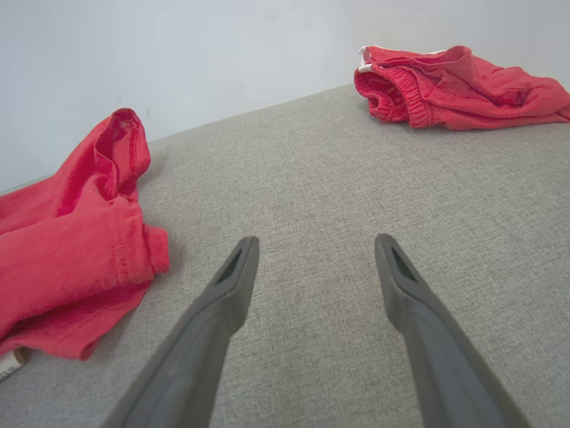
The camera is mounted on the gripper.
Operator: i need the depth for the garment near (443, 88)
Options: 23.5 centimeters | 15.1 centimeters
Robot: 23.5 centimeters
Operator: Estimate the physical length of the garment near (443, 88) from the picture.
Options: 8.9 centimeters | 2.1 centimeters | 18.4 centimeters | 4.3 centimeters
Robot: 18.4 centimeters
